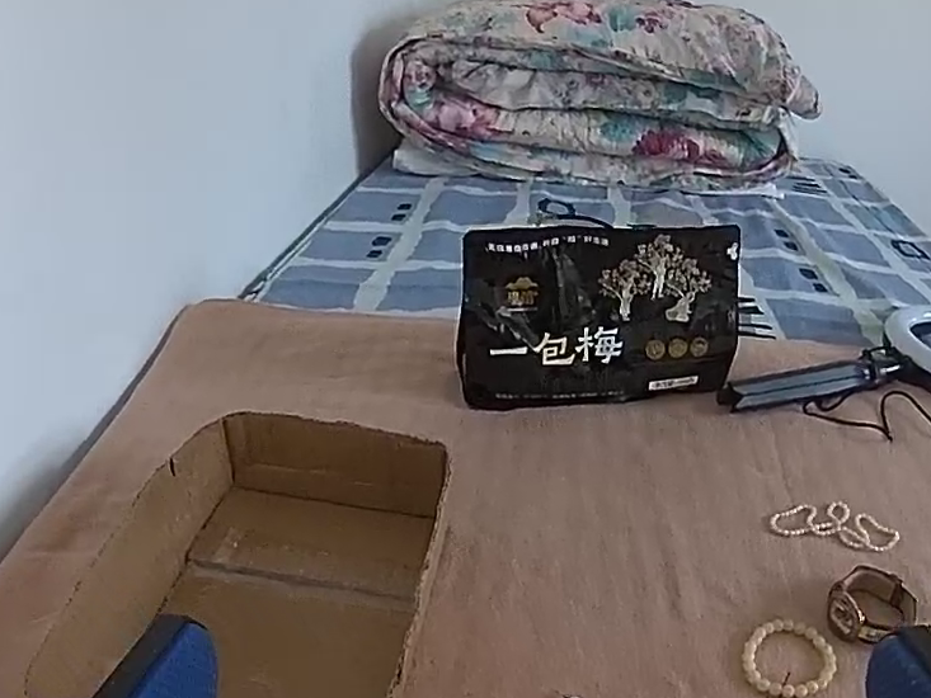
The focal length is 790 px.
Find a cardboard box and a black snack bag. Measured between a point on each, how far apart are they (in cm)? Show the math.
Cardboard box: at (288, 533), depth ~ 48.8 cm
Black snack bag: at (570, 315), depth ~ 63.1 cm
Gap across the image ~ 24.5 cm
Depth gap = 63.1 - 48.8 = 14.3 cm
Distance = sqrt(gap across the image**2 + depth gap**2) = sqrt(24.5**2 + 14.3**2) = 28.4 cm
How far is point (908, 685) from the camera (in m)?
0.097
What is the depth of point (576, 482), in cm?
56.9
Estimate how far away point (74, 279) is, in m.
0.544
